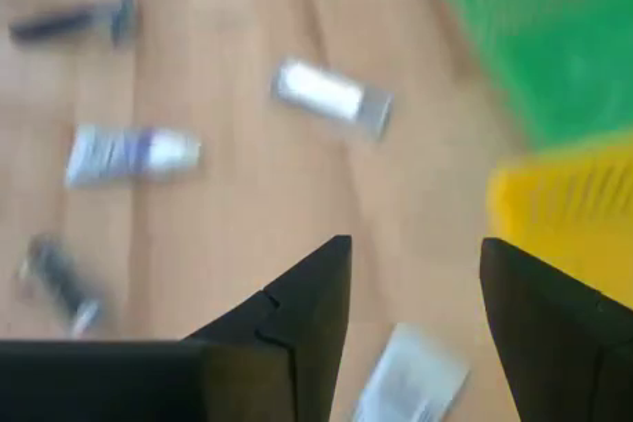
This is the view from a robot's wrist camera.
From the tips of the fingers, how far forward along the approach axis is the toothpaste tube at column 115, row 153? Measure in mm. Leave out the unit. 169
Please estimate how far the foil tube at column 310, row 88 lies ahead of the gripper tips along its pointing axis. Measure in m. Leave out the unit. 0.176
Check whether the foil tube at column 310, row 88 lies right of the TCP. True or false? False
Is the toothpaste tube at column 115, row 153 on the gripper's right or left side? left
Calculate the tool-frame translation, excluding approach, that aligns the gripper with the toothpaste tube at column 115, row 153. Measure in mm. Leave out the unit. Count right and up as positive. [-179, -29]
